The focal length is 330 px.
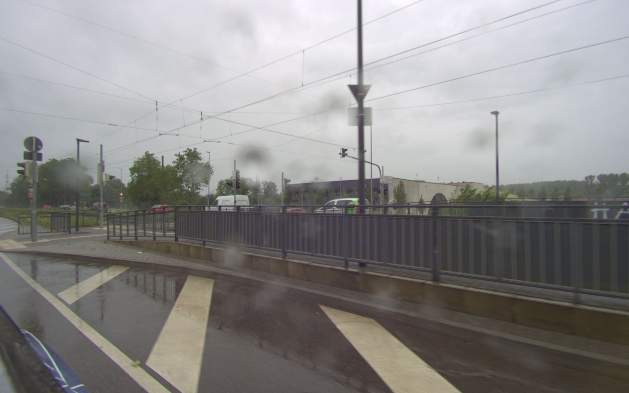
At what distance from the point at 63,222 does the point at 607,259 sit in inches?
776

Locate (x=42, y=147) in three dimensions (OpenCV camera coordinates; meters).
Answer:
(-10.83, -1.90, 13.25)

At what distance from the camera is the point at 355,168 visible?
5.10 m

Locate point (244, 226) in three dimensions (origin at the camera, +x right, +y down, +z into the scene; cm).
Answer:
(-138, 64, 689)

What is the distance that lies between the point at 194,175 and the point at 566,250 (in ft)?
195

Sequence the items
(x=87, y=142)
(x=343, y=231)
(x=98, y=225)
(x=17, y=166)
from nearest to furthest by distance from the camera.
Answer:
1. (x=343, y=231)
2. (x=17, y=166)
3. (x=87, y=142)
4. (x=98, y=225)

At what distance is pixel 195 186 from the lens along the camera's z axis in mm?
57743

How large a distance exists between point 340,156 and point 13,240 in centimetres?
2110

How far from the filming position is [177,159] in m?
58.5

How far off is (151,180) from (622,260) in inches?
3274

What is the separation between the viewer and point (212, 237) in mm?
7653

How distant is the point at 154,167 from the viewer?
2927 inches

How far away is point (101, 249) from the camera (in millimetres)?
9861

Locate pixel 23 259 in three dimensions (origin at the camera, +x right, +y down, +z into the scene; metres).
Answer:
(-8.04, 1.74, 9.18)

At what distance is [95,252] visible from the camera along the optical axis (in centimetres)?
930

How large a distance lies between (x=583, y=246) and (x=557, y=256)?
240 millimetres

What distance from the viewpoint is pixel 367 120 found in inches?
209

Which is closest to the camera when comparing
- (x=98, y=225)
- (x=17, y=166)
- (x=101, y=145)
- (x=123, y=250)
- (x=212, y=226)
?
(x=212, y=226)

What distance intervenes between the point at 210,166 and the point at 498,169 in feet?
175

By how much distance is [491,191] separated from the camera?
3476cm

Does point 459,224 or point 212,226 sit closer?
point 212,226

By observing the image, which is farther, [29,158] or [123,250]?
[29,158]

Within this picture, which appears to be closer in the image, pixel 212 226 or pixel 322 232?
pixel 322 232
